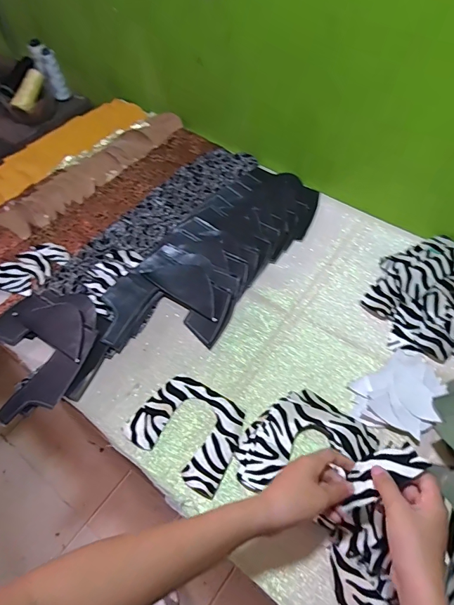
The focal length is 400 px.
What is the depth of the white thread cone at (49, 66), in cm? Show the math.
Endpoints: (34, 38), (62, 101)
Physical size ≈ 17.1 cm
Size in pixels = √((62 − 34)² + (101 − 38)²) = 69 px
Distance from the camera = focal length × physical size ÷ size in pixels = 400 × 17.1 ÷ 69 = 99.1 cm
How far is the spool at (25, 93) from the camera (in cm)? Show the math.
Endpoints: (40, 71), (19, 109)
Physical size ≈ 10.3 cm
Size in pixels = √((40 − 19)² + (109 − 71)²) = 43 px
Distance from the camera = focal length × physical size ÷ size in pixels = 400 × 10.3 ÷ 43 = 95.8 cm
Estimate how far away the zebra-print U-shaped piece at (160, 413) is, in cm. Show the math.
Endpoints: (140, 406), (225, 473)
Physical size ≈ 15.0 cm
Size in pixels = √((225 − 140)² + (473 − 406)²) = 108 px
Distance from the camera = focal length × physical size ÷ size in pixels = 400 × 15.0 ÷ 108 = 55.6 cm
